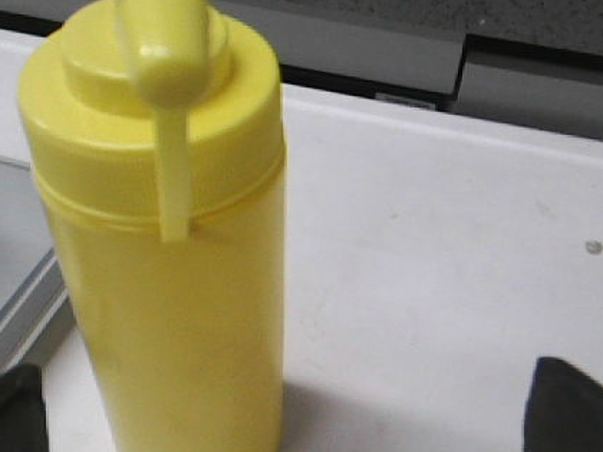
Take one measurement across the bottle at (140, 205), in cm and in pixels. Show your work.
Physical span ≈ 5.6 cm
Endpoints: (49, 224), (283, 176)
Apparent span = √((283 - 49)² + (224 - 176)²) = 239 px
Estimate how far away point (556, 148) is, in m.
0.41
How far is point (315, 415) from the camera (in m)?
0.28
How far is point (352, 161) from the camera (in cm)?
39.9
